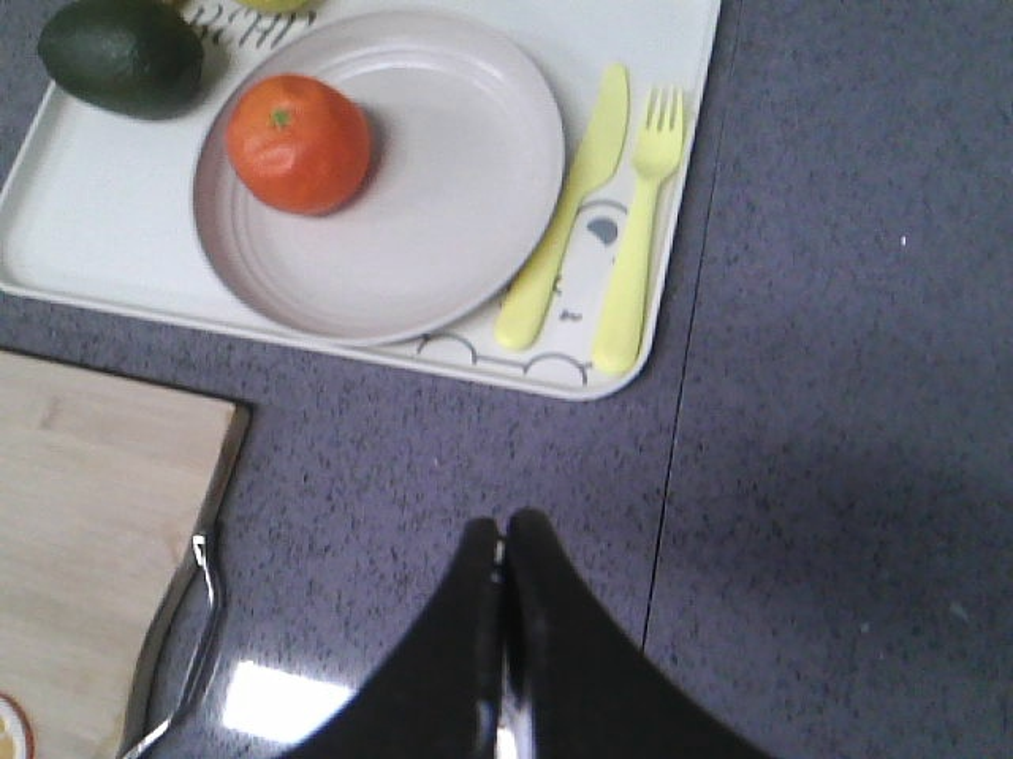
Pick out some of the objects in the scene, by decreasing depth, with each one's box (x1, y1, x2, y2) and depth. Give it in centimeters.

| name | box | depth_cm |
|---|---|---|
| white tray | [0, 0, 720, 400] | 45.0 |
| green avocado | [38, 0, 204, 119] | 41.3 |
| yellow knife | [495, 63, 630, 351] | 38.6 |
| wooden cutting board | [0, 351, 247, 759] | 38.5 |
| yellow fork | [592, 87, 684, 373] | 37.4 |

